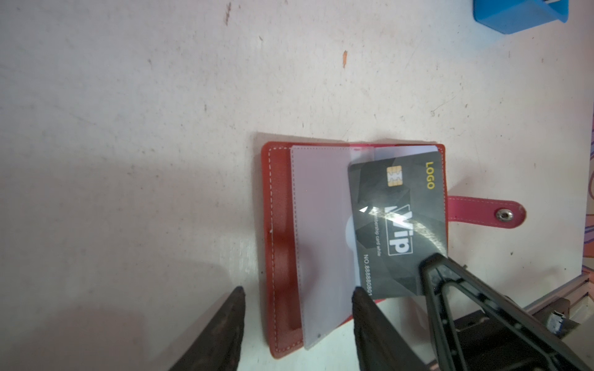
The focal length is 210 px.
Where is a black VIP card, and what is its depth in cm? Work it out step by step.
Pixel: (397, 187)
Edge pixels: (394, 158), (408, 295)
Apparent size = √((408 − 394)² + (295 − 158)²) = 138 px
Real size ≈ 8.2 cm
Distance from the camera = focal length × real size / apparent size = 210 × 8.2 / 138 = 12.5 cm
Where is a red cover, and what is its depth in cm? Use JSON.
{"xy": [475, 210], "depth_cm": 16.8}
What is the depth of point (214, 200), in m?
0.095
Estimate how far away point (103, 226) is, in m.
0.078
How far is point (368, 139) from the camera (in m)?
0.136
